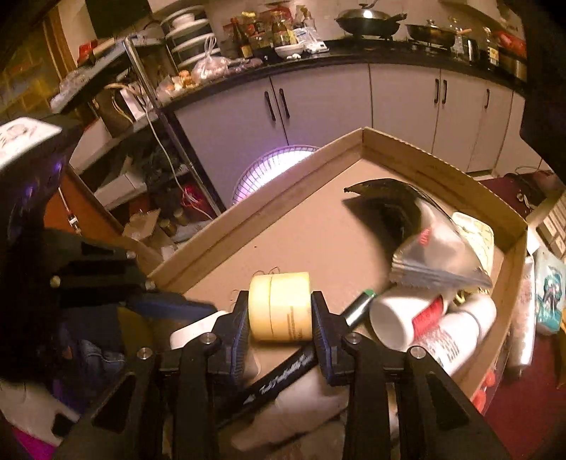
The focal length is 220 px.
Where in the image can you see any bottles? [439, 325]
Need depth of the surface at [266, 138] from the camera. 81.0 centimetres
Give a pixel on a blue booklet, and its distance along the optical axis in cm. not visible
